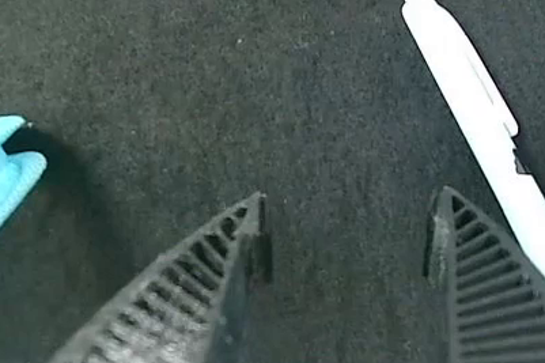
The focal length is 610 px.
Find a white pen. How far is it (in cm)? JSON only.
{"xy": [487, 123], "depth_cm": 18.0}
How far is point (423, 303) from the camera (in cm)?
17.3
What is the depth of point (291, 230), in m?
0.188
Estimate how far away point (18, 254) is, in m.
0.207
